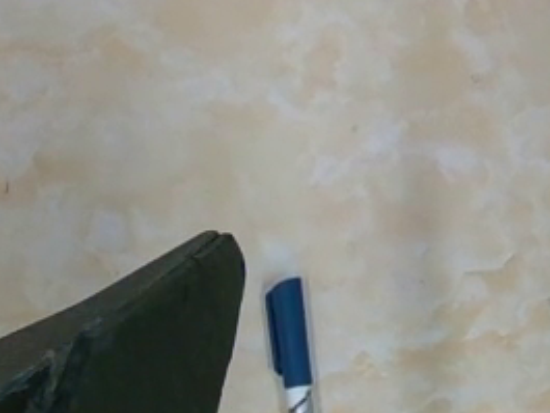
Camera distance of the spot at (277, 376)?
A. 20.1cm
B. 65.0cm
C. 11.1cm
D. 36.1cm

D. 36.1cm

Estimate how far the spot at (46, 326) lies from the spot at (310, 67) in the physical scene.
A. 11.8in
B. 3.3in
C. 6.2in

A. 11.8in

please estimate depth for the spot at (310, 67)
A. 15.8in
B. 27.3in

A. 15.8in

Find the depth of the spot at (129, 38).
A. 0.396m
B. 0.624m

A. 0.396m

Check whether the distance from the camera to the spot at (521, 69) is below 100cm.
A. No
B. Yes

B. Yes

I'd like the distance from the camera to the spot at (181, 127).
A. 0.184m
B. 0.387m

B. 0.387m

